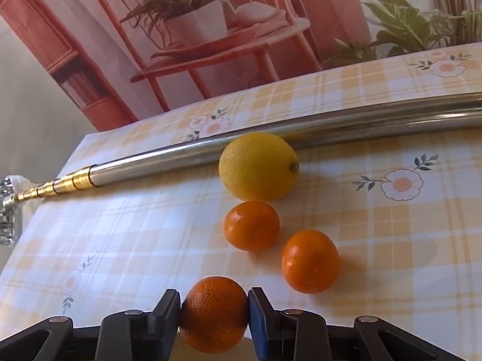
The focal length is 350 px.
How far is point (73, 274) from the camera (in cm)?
34.4
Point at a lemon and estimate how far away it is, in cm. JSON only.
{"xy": [258, 166], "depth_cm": 23.9}
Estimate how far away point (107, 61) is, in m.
0.793
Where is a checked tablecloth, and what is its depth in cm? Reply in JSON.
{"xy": [436, 263], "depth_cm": 17.3}
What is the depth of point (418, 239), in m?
0.189
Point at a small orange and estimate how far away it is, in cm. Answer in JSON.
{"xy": [214, 314], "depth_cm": 12.5}
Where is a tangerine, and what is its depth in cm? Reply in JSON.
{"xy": [251, 225], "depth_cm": 23.0}
